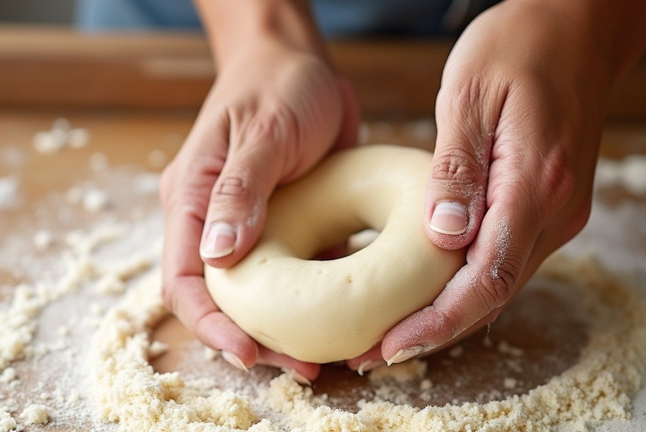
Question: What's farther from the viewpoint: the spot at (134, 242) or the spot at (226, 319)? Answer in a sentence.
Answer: The more distant is the spot at (134, 242).

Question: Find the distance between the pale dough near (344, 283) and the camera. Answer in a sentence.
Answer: I'd estimate 412 mm.

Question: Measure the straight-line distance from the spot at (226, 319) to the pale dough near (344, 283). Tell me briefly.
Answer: Straight line: 57 mm.

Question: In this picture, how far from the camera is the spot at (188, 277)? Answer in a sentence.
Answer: That's 447 mm.

